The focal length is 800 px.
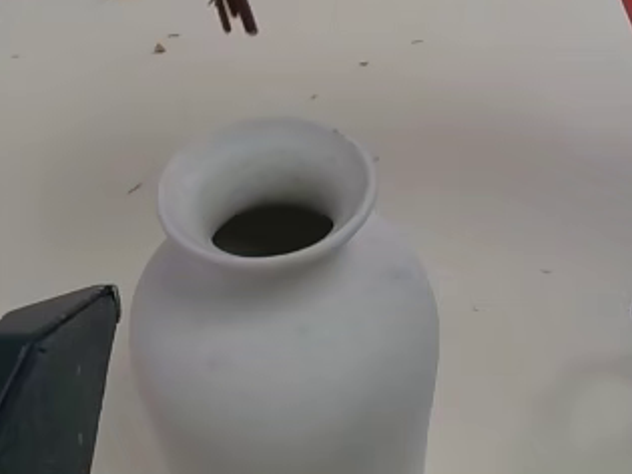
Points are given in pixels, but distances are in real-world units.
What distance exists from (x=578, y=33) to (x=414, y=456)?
316 mm

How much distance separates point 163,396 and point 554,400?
15.7 cm

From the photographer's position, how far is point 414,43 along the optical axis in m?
0.439

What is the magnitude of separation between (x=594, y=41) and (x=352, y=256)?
1.047ft

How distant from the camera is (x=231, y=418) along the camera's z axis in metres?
0.167

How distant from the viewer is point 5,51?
1.491 feet

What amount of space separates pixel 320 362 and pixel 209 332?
0.024 meters

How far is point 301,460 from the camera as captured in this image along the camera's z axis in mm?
174

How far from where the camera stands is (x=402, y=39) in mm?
441

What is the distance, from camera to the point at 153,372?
17.2 cm

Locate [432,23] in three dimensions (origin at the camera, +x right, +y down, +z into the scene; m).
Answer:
(0.066, -0.122, 0.454)

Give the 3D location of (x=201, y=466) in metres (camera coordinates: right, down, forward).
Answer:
(-0.026, 0.053, 0.179)

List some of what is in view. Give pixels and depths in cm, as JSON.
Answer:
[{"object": "vase", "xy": [289, 390], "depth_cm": 16.6}]

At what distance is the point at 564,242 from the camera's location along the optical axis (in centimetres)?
32.9

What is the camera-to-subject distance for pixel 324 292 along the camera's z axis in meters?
0.167
